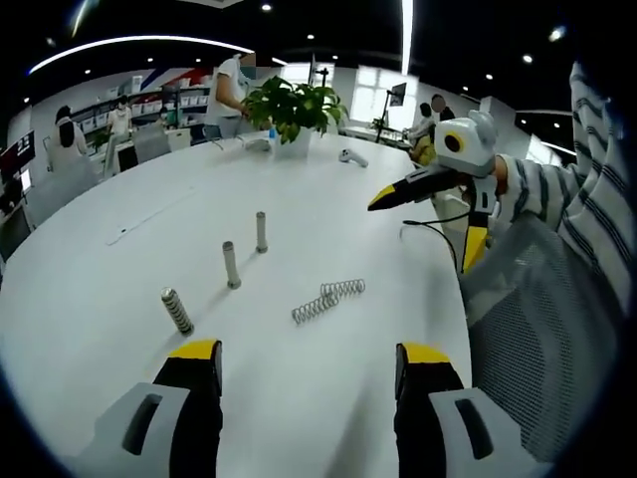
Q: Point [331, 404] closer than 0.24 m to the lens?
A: yes
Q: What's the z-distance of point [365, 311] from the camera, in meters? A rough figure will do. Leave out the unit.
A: 0.23
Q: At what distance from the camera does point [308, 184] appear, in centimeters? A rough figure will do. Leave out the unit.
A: 53
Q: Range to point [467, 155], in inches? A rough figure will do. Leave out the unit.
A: 7
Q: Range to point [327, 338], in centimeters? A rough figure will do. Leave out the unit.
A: 19
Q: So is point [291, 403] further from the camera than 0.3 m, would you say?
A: no
